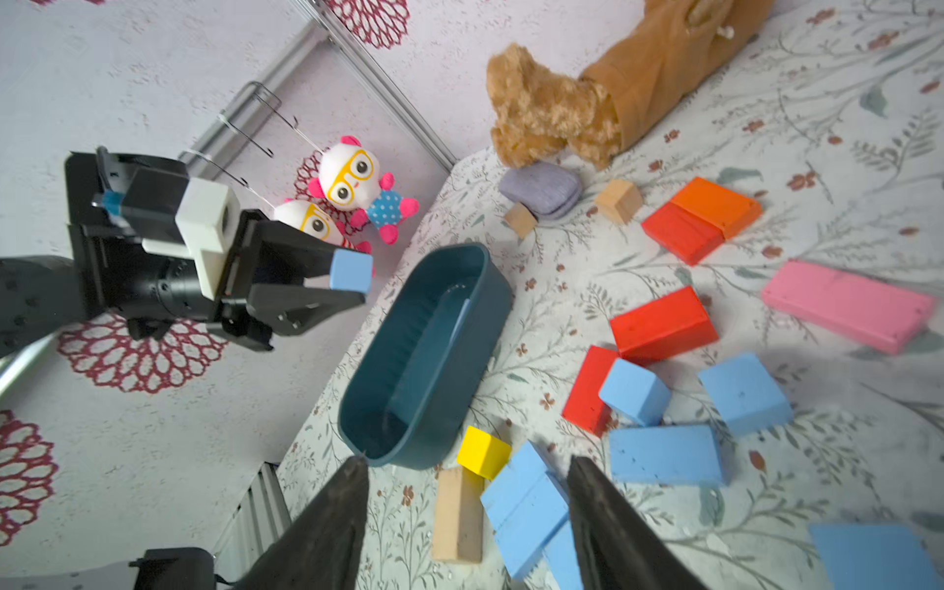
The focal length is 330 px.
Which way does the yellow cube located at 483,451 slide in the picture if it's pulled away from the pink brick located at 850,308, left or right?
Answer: left
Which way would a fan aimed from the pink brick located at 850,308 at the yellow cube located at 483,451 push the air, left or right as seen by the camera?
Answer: left
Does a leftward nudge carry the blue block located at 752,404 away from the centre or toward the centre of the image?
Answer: toward the centre
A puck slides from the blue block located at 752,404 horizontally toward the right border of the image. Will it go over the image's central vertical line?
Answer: no
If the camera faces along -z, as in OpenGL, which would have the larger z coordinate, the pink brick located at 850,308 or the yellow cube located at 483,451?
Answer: the pink brick
